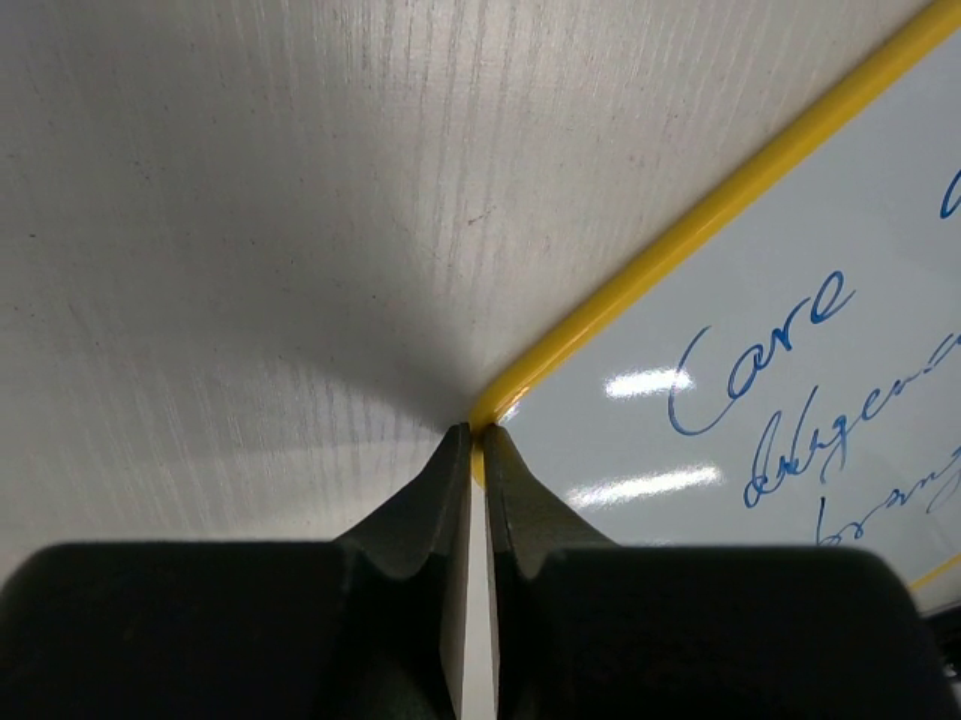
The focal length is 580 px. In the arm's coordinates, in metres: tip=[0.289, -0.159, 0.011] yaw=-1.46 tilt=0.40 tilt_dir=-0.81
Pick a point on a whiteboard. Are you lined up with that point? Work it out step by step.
Whiteboard: pixel (769, 401)
Spot straight below the gripper: (460, 441)
Offset right in the picture ~ 0.103 m
Offset up in the picture ~ -0.009 m, after correcting for the viewing angle (in raw pixels, the point is above the landing spot)
Picture right, in the arm's axes = (cos(yaw), sin(yaw)) = (cos(-1.46), sin(-1.46)) = (0.111, -0.994)
Picture up, in the arm's axes = (-sin(yaw), cos(yaw)) = (0.994, 0.111)
Move = offset right * picture right + offset up * picture up = 0.103 * (0.111, -0.994) + (-0.009) * (0.994, 0.111) = (0.002, -0.103) m
New position = tip + move = (0.289, -0.159) + (0.002, -0.103) = (0.291, -0.262) m
Distance to move = sqrt(0.002**2 + (-0.103)**2) = 0.103 m
Lined up (within 0.02 m)? 0.103 >= 0.02, so no
